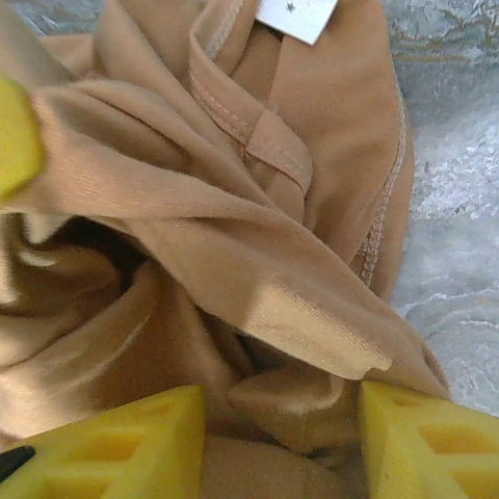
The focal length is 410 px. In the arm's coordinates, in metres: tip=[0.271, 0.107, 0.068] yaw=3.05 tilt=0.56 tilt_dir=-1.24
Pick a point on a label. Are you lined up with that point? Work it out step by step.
Label: pixel (296, 16)
Spot straight below the gripper: (281, 403)
Offset right in the image ≈ -0.002 m
Offset up in the image ≈ 0.117 m
Image right, in the arm's axes = (cos(yaw), sin(yaw)) = (cos(3.05), sin(3.05)) = (-0.996, 0.091)
Image up, in the arm's axes = (-sin(yaw), cos(yaw)) = (-0.091, -0.996)
Move = offset right × image right + offset up × image up = -0.002 × (-0.996, 0.091) + 0.117 × (-0.091, -0.996) = (-0.009, -0.117) m
Target = tip + move = (0.271, 0.107) + (-0.009, -0.117) = (0.262, -0.010) m
Distance to move = √((-0.009)² + (-0.117)²) = 0.117 m
Lined up (within 0.02 m)? 0.117 ≥ 0.02, so no
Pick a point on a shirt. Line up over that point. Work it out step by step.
Shirt: pixel (204, 251)
Spot straight below the gripper: (281, 403)
Offset right in the image ≈ -0.008 m
Offset up in the image ≈ 0.034 m
Image right, in the arm's axes = (cos(yaw), sin(yaw)) = (cos(3.05), sin(3.05)) = (-0.996, 0.091)
Image up, in the arm's axes = (-sin(yaw), cos(yaw)) = (-0.091, -0.996)
Move = offset right × image right + offset up × image up = -0.008 × (-0.996, 0.091) + 0.034 × (-0.091, -0.996) = (0.005, -0.035) m
Target = tip + move = (0.271, 0.107) + (0.005, -0.035) = (0.276, 0.072) m
Distance to move = √(0.005² + (-0.035)²) = 0.035 m
Lined up before the move (within 0.02 m)? 0.035 ≥ 0.02, so no
